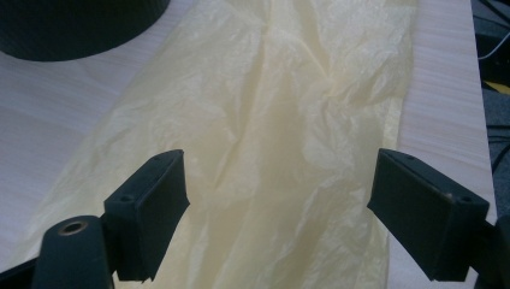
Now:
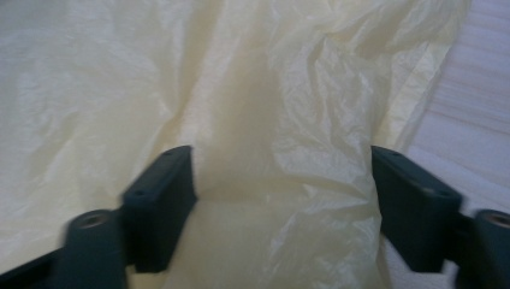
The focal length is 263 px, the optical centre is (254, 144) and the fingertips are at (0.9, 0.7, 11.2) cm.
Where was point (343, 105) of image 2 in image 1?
[341, 134]
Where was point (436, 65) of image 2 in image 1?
[399, 110]
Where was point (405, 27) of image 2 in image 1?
[376, 89]
